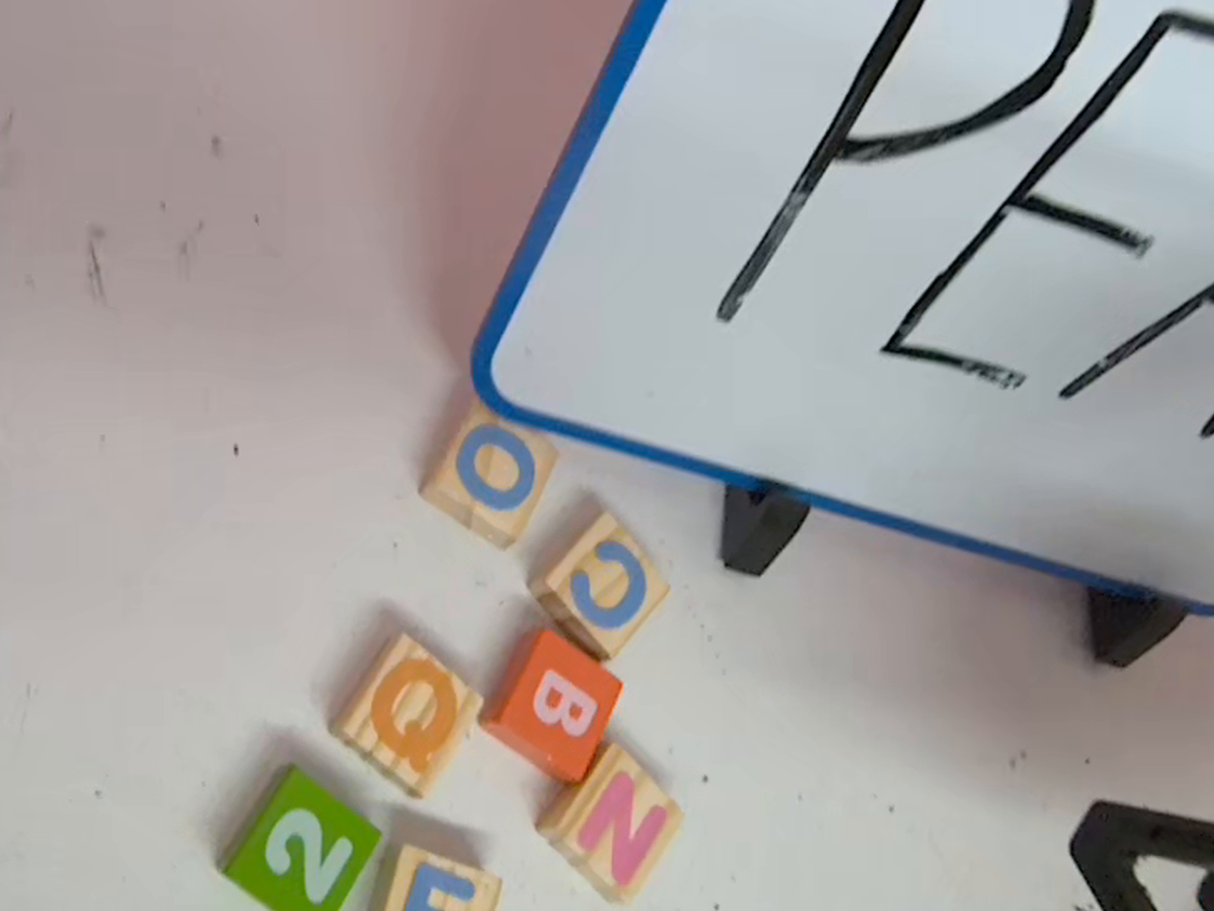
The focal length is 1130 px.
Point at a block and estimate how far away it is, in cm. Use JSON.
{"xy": [300, 853], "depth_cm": 28.0}
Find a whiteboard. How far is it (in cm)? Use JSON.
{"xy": [1193, 94], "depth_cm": 25.9}
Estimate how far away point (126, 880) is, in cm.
28.0
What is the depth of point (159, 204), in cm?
32.4
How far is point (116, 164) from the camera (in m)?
0.323
